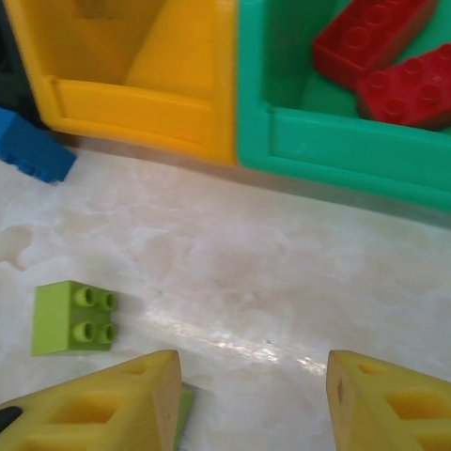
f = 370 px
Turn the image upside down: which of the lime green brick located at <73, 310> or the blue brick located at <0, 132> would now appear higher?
the lime green brick

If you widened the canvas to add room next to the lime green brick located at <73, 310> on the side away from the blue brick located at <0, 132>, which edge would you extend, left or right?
right

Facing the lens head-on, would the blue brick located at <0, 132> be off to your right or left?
right

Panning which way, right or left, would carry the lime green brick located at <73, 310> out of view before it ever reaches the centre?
right

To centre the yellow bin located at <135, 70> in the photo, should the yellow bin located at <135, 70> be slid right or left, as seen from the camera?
right

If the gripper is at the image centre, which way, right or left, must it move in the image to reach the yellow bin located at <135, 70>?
left

